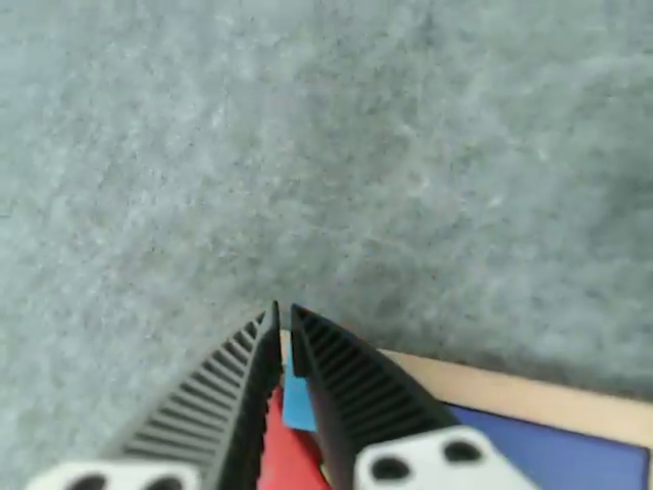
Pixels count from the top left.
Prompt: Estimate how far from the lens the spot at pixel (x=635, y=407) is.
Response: Around 11.3 cm

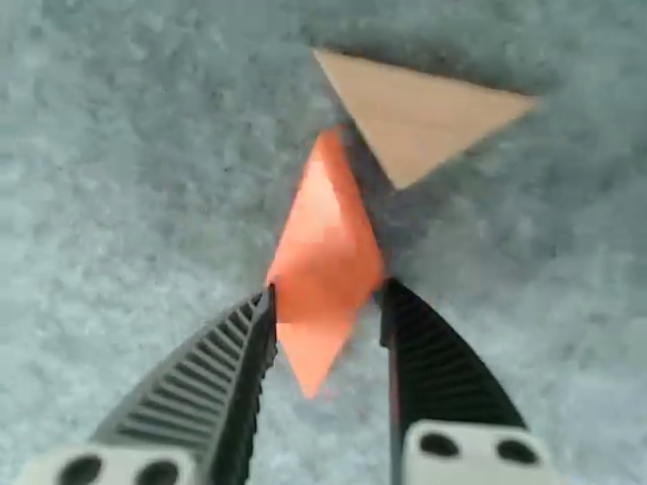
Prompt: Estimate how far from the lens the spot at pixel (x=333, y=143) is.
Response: Around 10.7 cm

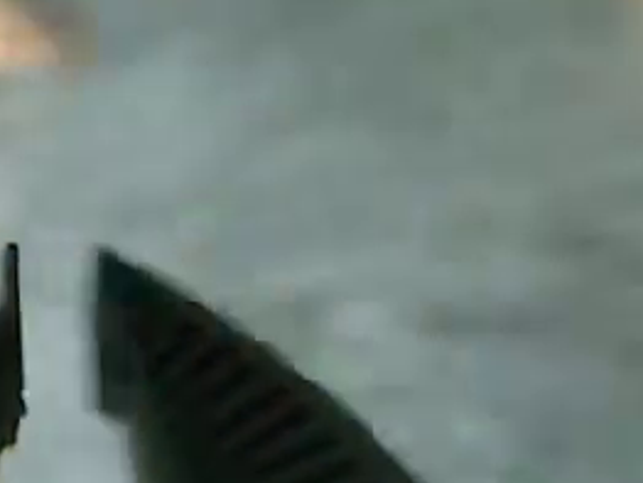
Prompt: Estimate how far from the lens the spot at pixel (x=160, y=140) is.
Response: Around 17.3 cm

